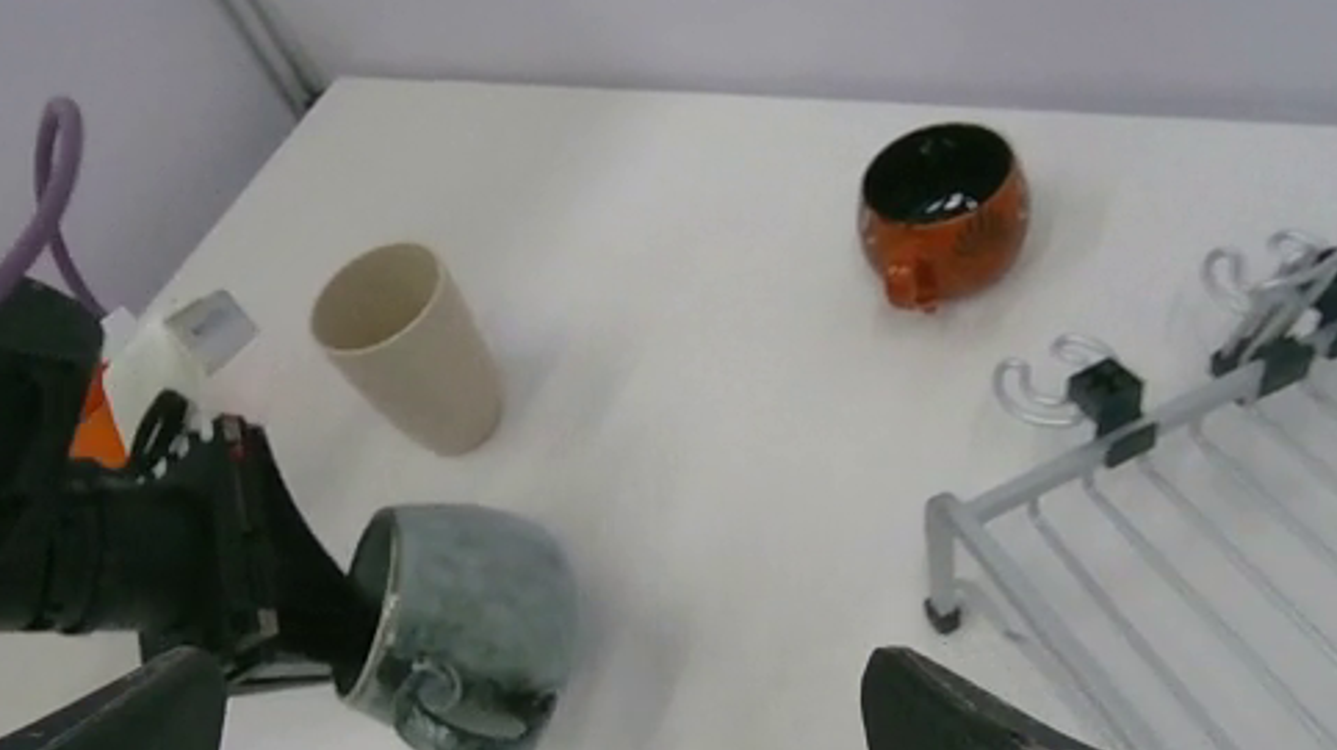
1. Suppose the round grey glazed mug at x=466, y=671 gets flicked horizontally so it crosses the whole picture before leaving. Does it go right or left?
right
2. Taking the top-left corner as the origin, which would have the maximum y pixel coordinate, the beige tumbler or the round grey glazed mug?
the round grey glazed mug
3. Rotating the picture 90 degrees counterclockwise, which would sit farther right, the beige tumbler or the round grey glazed mug?
the round grey glazed mug
